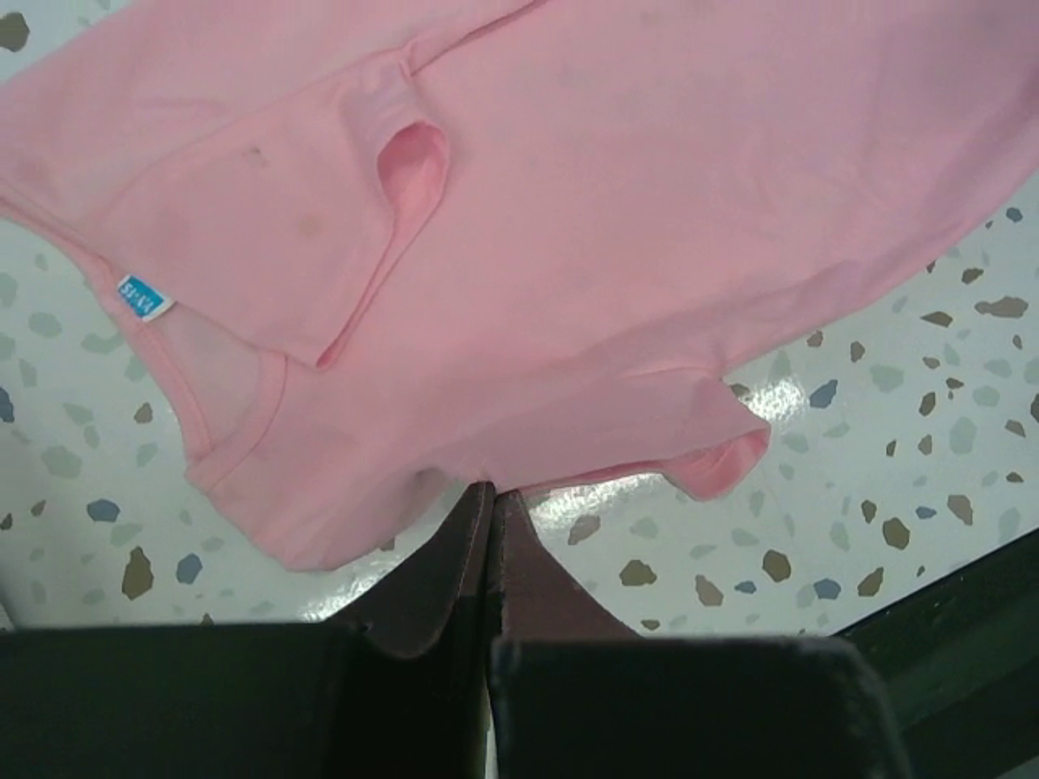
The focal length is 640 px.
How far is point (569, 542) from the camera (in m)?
0.333
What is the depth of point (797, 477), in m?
0.342
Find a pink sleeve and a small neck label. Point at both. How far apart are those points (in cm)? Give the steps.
Pink sleeve: pixel (239, 154), depth: about 31.5 cm
Small neck label: pixel (146, 301), depth: about 31.1 cm
Gap across the image: about 8.6 cm
Depth gap = 31.5 - 31.1 = 0.4 cm
Total distance = sqrt(gap across the image^2 + depth gap^2) = sqrt(8.6^2 + 0.4^2) = 8.6 cm
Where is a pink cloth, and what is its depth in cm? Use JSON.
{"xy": [676, 185], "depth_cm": 33.2}
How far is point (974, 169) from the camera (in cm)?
34.3
